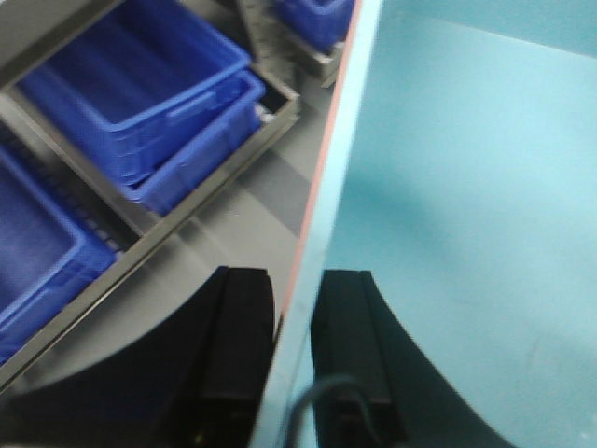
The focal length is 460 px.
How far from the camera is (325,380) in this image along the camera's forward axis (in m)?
0.081

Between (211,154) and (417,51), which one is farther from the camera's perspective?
(211,154)

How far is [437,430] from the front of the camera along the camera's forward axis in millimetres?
64

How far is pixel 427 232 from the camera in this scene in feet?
0.670

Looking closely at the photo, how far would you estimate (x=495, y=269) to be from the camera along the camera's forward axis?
0.642 feet

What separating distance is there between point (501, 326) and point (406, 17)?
0.521 ft

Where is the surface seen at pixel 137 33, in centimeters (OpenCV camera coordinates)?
(-34.8, -39.6, 108.5)

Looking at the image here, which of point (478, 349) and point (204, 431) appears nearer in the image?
point (204, 431)

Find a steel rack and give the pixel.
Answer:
(215, 187)

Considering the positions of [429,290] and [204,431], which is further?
[429,290]

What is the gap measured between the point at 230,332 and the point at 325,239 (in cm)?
3.0

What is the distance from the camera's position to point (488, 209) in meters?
0.206

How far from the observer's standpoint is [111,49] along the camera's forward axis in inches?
44.78

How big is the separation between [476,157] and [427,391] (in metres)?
0.162

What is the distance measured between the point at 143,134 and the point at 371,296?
2.456 feet

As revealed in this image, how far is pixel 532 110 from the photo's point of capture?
21.4 centimetres

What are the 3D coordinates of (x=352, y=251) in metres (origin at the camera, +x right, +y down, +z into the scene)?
(0.029, 0.022, 0.209)

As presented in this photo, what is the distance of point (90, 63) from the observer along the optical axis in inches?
44.43
